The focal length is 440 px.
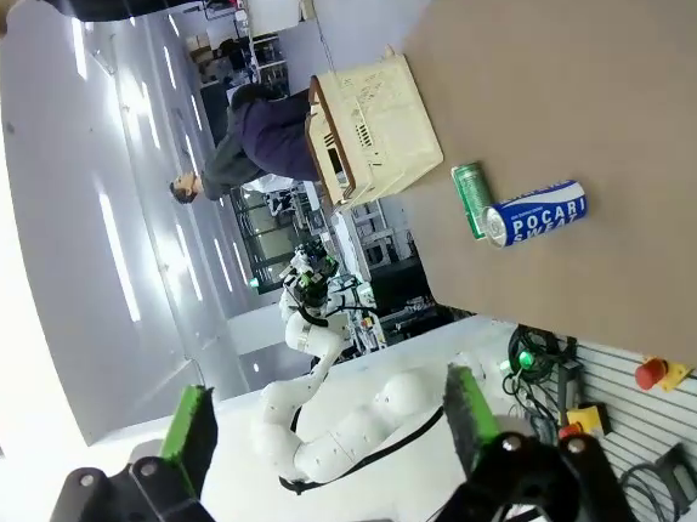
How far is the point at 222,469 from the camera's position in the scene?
1885 millimetres

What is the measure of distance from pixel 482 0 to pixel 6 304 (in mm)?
2409

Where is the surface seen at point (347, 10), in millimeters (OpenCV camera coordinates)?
(8, -2555, 3948)

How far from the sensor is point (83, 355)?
2.17 meters

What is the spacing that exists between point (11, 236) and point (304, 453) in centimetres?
191.5

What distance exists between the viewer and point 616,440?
729 millimetres

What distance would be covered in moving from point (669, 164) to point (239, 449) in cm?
202.5

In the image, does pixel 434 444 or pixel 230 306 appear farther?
pixel 230 306

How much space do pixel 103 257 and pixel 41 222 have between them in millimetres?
771

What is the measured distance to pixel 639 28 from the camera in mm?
306

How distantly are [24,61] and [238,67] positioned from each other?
175.58 inches

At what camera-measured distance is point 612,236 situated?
18.10 inches

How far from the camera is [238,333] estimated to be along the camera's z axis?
557.4 centimetres

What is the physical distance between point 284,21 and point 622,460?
706.4 cm

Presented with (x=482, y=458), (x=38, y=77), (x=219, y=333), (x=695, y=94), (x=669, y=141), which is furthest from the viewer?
(x=219, y=333)

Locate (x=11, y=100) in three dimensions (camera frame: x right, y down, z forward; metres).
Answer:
(-1.958, -0.953, 1.877)

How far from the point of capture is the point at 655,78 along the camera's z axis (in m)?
0.32

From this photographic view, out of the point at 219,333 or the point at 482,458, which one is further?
the point at 219,333

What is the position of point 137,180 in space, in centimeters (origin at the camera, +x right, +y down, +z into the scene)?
(-207.8, -80.6, 392.4)

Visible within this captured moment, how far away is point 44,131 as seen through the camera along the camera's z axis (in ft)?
7.41

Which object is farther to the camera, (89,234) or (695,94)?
(89,234)

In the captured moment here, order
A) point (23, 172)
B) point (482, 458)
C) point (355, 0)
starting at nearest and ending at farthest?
point (482, 458)
point (23, 172)
point (355, 0)

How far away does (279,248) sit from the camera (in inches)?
233.40
